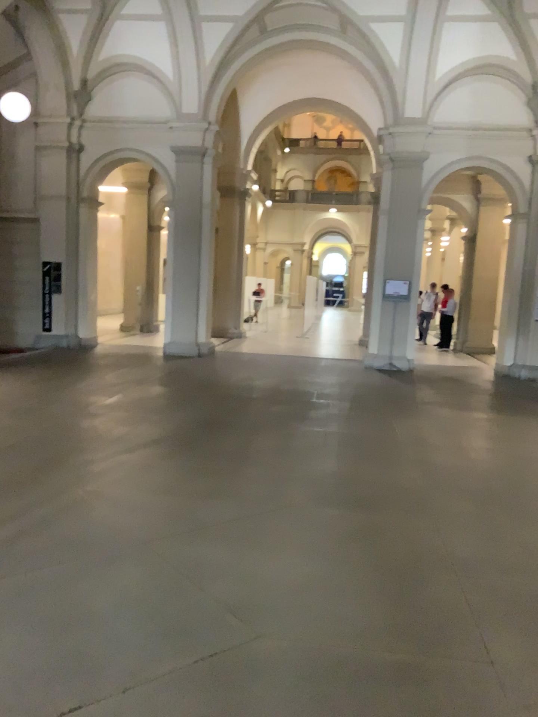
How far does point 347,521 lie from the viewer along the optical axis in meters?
4.10

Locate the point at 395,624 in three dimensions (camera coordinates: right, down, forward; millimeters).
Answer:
(605, 1304, 2865)

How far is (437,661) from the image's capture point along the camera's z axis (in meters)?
2.61

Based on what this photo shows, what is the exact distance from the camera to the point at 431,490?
4.79 meters

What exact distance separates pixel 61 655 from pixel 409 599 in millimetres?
1693

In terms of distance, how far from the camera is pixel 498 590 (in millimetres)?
3236

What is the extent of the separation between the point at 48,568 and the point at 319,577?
146 cm

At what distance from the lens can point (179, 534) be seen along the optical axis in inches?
147

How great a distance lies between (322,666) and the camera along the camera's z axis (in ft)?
8.30

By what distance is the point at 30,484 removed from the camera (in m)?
4.42

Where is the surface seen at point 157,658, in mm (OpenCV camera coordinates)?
(-465, 1290, 2525)

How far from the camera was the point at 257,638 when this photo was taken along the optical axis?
270 cm

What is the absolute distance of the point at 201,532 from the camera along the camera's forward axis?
149 inches

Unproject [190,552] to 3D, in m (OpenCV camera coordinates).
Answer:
(-0.45, 1.17, 3.51)
